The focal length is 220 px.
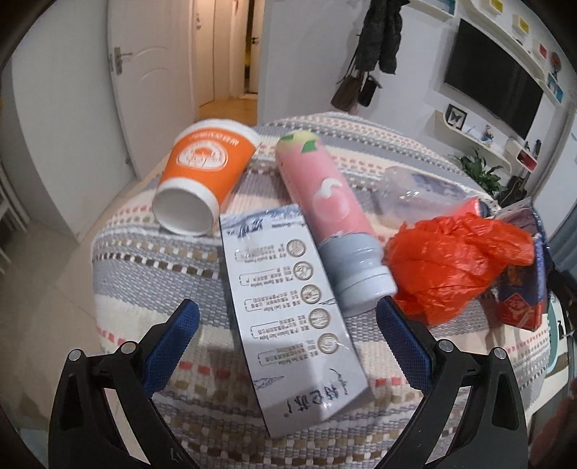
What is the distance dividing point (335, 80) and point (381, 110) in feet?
1.336

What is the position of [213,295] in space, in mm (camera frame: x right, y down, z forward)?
(-53, 40, 146)

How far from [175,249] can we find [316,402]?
14.9cm

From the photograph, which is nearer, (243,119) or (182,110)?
(182,110)

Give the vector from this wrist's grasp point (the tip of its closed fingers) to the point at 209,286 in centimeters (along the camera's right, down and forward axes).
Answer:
(-5.7, -0.1, 1.9)

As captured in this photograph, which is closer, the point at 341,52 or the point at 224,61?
the point at 341,52

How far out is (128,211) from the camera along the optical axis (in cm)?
18.7

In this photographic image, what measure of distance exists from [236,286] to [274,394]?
0.060m

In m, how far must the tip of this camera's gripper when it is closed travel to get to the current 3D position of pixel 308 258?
0.026

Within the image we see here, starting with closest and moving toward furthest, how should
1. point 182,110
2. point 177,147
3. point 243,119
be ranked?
point 177,147
point 182,110
point 243,119

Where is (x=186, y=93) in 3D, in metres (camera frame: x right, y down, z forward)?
(-0.970, -1.375, 1.597)

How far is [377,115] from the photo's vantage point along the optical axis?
1404mm

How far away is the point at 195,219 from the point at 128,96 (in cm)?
152.2

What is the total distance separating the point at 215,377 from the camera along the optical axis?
0.113 metres

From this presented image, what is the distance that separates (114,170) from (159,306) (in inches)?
63.01

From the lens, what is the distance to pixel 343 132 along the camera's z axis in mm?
322

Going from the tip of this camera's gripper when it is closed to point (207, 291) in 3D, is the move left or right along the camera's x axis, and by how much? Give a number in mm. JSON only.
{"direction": "left", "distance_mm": 58}

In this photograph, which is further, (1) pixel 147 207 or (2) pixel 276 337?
(1) pixel 147 207

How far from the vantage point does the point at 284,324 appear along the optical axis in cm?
10.8

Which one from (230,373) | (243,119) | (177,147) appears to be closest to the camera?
(230,373)

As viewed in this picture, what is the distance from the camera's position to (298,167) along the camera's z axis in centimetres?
17.9

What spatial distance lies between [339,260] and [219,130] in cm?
16.6

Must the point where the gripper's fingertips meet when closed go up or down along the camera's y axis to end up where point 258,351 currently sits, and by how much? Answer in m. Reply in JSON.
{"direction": "down", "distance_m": 0.020}

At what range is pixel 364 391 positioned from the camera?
0.089 metres

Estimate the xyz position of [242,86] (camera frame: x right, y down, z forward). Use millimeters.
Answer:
(-679, -2220, 2610)

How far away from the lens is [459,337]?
0.138 metres

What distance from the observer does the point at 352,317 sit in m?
0.147
